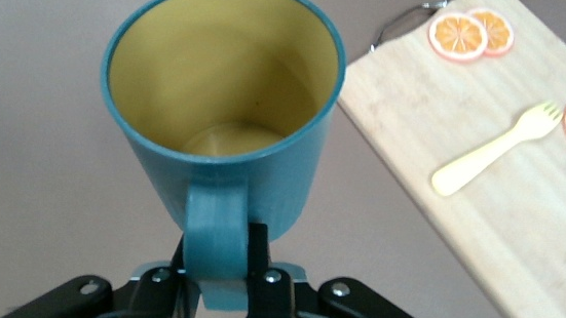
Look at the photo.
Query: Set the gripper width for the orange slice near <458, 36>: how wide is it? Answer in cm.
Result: 5.9 cm
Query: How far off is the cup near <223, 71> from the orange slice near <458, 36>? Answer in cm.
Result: 33.5 cm
